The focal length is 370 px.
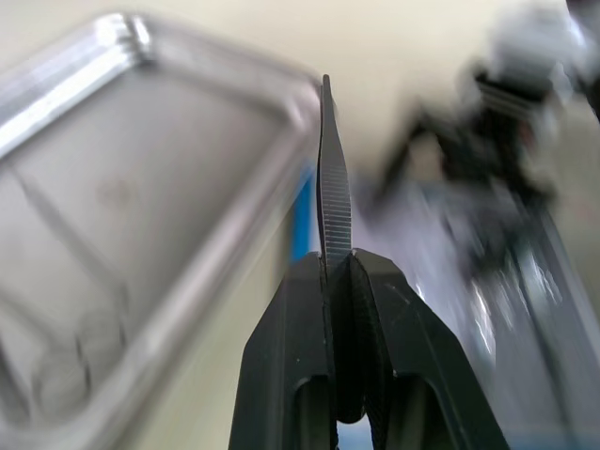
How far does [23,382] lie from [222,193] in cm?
13.6

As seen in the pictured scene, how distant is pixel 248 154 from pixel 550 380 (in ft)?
0.710

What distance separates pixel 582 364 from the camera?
19.3 centimetres

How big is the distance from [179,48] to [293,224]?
7.59 inches

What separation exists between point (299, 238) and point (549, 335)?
5.82 inches

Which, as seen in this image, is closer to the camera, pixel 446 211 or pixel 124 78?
pixel 446 211

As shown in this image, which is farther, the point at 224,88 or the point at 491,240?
the point at 224,88

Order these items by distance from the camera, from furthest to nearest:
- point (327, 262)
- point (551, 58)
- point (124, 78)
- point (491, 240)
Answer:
point (124, 78) → point (491, 240) → point (551, 58) → point (327, 262)

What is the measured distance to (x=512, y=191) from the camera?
233mm

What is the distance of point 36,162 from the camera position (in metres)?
0.235

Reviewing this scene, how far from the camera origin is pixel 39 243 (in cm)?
20.4

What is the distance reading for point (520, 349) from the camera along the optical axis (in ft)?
0.634

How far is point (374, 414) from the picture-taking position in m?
0.065

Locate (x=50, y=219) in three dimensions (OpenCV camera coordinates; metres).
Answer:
(-0.145, -0.003, 0.213)

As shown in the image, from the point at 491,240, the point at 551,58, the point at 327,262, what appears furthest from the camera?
the point at 491,240

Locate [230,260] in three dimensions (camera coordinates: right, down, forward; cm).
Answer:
(-3.8, 2.0, 20.5)

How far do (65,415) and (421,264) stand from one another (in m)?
0.192

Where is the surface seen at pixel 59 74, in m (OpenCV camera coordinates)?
(-0.186, -0.116, 0.282)

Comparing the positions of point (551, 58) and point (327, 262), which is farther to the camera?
point (551, 58)

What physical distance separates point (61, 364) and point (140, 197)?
10.0 centimetres

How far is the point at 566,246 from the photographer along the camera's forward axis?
0.764ft

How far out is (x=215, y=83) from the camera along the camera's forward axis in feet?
0.949

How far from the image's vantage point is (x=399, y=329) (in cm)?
6.3
